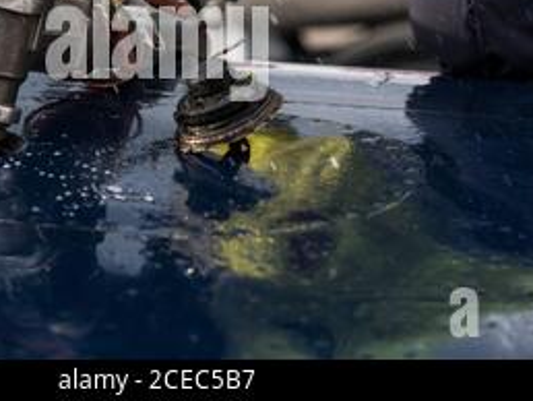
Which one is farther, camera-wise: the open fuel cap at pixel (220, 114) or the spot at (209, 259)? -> The open fuel cap at pixel (220, 114)
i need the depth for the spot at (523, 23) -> 2.14m
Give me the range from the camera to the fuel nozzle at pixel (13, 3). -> 1.58m
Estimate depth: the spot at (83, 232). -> 1.50m
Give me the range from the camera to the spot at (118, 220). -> 1.53m
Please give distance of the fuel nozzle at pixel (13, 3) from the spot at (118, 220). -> 0.20m
